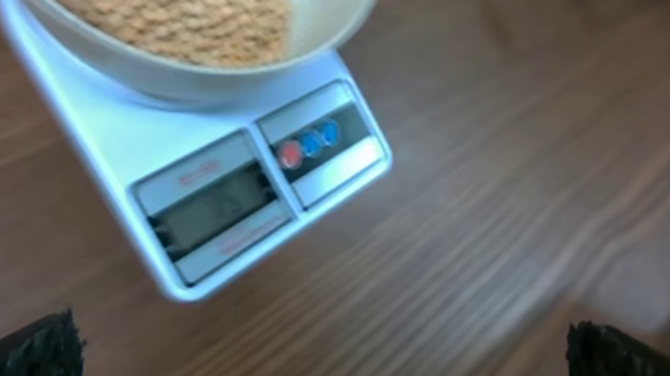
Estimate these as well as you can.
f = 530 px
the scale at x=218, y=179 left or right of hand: left
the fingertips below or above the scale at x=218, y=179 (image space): below
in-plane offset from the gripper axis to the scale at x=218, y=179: left by 5.9 centimetres, then down by 5.3 centimetres
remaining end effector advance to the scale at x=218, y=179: 16.1 centimetres
